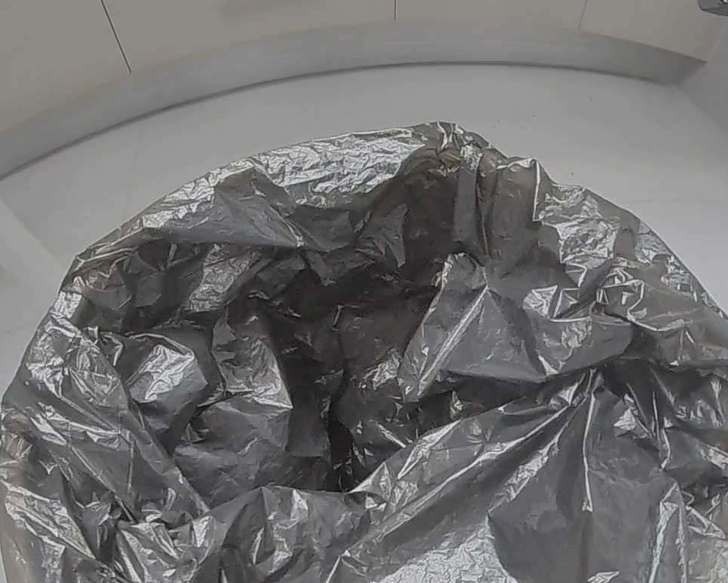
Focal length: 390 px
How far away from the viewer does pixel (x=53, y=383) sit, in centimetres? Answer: 10.1
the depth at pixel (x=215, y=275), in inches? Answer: 6.2
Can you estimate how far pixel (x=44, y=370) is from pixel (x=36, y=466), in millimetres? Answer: 31
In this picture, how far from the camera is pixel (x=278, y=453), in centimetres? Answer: 15.1
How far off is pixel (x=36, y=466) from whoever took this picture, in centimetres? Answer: 8.6
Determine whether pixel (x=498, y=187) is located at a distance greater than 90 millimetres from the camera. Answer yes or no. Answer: Yes
